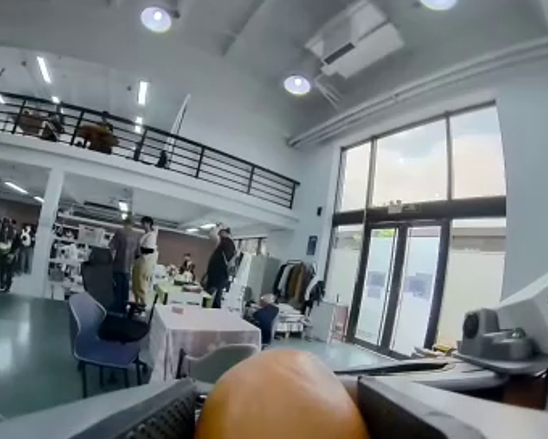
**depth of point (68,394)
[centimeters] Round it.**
121 cm

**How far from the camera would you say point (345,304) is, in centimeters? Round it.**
460 cm

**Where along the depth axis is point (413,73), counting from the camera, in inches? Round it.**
153 in

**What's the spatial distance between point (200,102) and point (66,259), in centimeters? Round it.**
435 cm

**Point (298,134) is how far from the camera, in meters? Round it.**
6.35 m

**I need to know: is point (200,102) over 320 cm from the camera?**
yes

